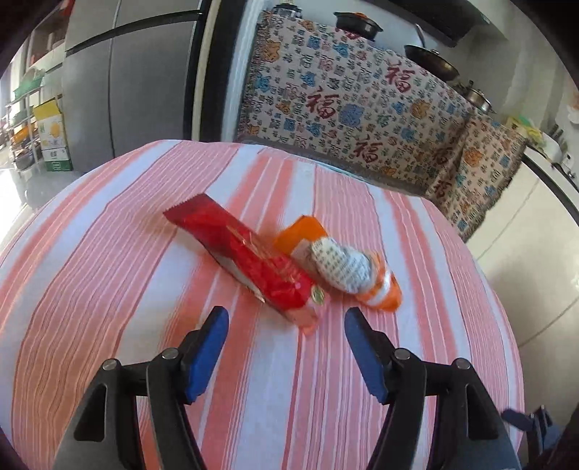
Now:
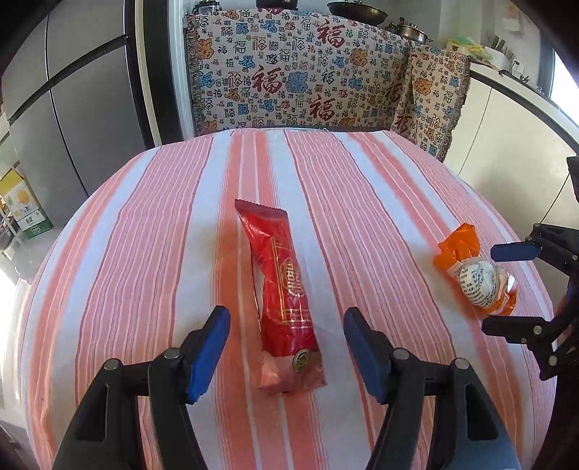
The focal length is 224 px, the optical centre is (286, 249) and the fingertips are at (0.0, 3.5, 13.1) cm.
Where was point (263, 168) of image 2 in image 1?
[278, 201]
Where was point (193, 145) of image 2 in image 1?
[215, 150]
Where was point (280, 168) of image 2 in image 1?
[295, 212]
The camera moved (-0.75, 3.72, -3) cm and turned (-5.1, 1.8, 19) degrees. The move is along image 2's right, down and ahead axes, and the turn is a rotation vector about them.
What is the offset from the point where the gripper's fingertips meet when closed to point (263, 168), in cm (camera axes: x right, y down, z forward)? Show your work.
Match in image 1: (278, 201)
Lens distortion: too large to triangulate
Depth by eye ≈ 23.9 cm
Right of the camera ≈ -2.5 cm
Down from the camera ≈ -9.2 cm
Offset = (right, down, depth) - fingertips = (-2.5, -9.2, 23.9) - (0.0, 3.5, 13.1) = (-2.5, -12.7, 10.8) cm
Between the fingers? no
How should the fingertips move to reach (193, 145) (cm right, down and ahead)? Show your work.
Match in image 1: (215, 150)
Lens distortion: too large to triangulate
Depth by eye ≈ 27.3 cm
Right of the camera ≈ -13.2 cm
Down from the camera ≈ -14.9 cm
Offset = (right, down, depth) - fingertips = (-13.2, -14.9, 27.3) - (0.0, 3.5, 13.1) = (-13.2, -18.4, 14.2) cm
Between the fingers? no
